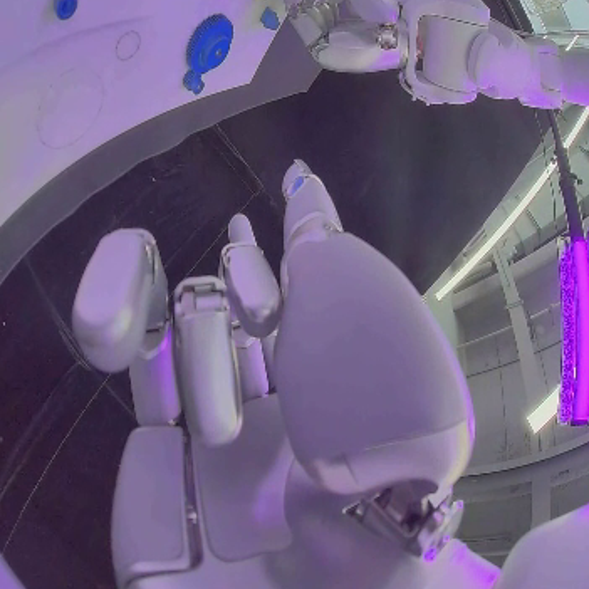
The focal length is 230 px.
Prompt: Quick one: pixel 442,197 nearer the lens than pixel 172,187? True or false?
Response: false

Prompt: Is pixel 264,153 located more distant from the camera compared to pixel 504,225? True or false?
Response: false

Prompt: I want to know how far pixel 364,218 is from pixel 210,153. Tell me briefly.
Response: About 0.766 m.

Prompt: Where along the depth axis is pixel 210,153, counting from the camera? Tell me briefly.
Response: 0.825 m.

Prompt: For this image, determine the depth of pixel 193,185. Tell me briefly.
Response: Roughly 0.791 m.

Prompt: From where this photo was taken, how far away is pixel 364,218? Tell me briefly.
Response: Maybe 1.069 m.

